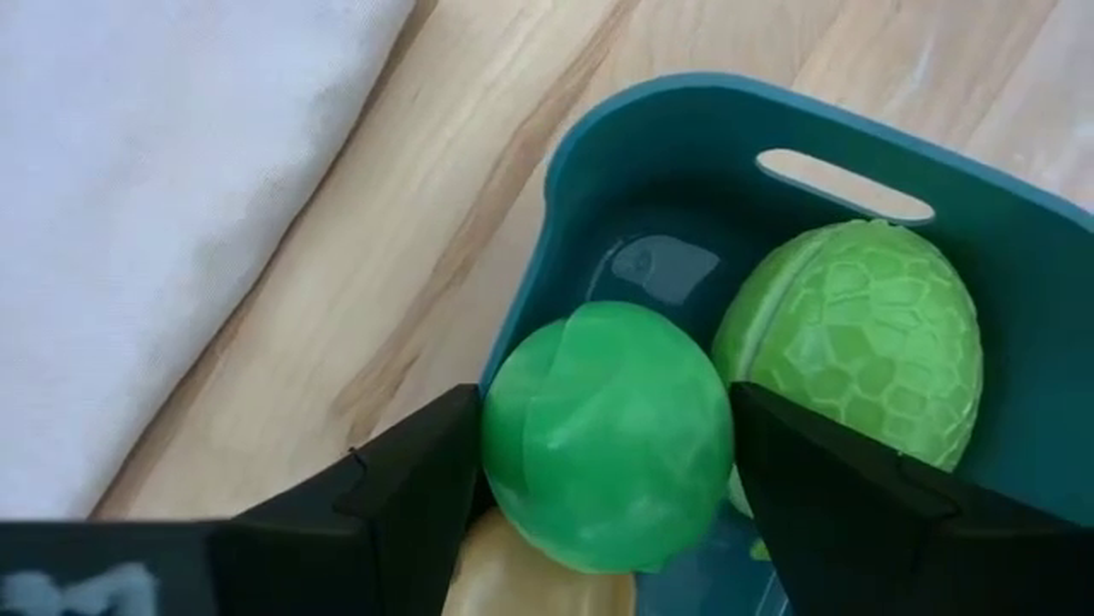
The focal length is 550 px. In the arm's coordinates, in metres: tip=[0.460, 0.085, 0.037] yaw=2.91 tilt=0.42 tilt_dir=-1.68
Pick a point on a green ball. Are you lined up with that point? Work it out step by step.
Green ball: pixel (605, 413)
Spot straight below the gripper: (602, 403)
Error right in the picture: about 0.000 m
Error up in the picture: about 0.002 m
Picture right, in the arm's axes = (cos(yaw), sin(yaw)) = (cos(2.91), sin(2.91)) = (-0.973, 0.230)
Picture up, in the arm's axes = (-sin(yaw), cos(yaw)) = (-0.230, -0.973)
Move = error right * picture right + error up * picture up = 0.000 * (-0.973, 0.230) + 0.002 * (-0.230, -0.973) = (0.000, -0.002) m
Goal = tip + move = (0.460, 0.085) + (0.000, -0.002) = (0.460, 0.083) m
Length of the move = sqrt(0.000^2 + (-0.002)^2) = 0.002 m
Lined up (within 0.02 m)? 0.002 < 0.02, so yes
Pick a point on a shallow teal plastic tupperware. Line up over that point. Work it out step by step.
Shallow teal plastic tupperware: pixel (670, 213)
Spot straight below the gripper: (602, 403)
Error right in the picture: about 0.018 m
Error up in the picture: about 0.043 m
Picture right, in the arm's axes = (cos(yaw), sin(yaw)) = (cos(2.91), sin(2.91)) = (-0.973, 0.230)
Picture up, in the arm's axes = (-sin(yaw), cos(yaw)) = (-0.230, -0.973)
Move = error right * picture right + error up * picture up = 0.018 * (-0.973, 0.230) + 0.043 * (-0.230, -0.973) = (-0.027, -0.038) m
Goal = tip + move = (0.460, 0.085) + (-0.027, -0.038) = (0.433, 0.047) m
Length of the move = sqrt((-0.027)^2 + (-0.038)^2) = 0.047 m
Lined up already (within 0.02 m)? 0.047 >= 0.02, so no
